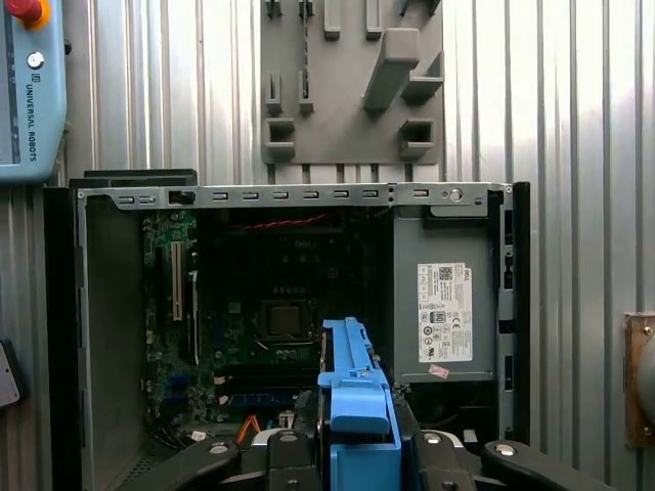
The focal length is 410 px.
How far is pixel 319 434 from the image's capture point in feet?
0.412

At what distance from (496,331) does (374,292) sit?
146 mm

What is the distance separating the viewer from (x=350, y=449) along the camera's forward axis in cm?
11.7

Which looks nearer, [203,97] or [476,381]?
[476,381]

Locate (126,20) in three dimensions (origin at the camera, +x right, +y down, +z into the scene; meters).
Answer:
(-0.231, -0.263, 0.459)

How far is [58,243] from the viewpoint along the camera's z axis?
291 mm

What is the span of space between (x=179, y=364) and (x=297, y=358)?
0.131 metres

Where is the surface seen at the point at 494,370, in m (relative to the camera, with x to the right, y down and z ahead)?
(0.131, 0.095, 0.316)

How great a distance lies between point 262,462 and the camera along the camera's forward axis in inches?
4.13

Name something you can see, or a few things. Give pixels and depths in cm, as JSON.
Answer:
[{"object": "disk", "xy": [356, 394], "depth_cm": 12.8}, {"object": "grey power-supply box", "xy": [444, 312], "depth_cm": 31.6}]

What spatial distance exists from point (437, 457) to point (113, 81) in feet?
1.685

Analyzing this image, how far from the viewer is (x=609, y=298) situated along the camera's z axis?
1.571 ft

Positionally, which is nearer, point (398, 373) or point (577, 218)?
point (398, 373)

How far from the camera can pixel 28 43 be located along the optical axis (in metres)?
0.416

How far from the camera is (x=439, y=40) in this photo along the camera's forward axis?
1.513ft

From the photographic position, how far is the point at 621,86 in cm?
47.4

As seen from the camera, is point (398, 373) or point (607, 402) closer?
point (398, 373)

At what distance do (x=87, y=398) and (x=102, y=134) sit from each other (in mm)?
302
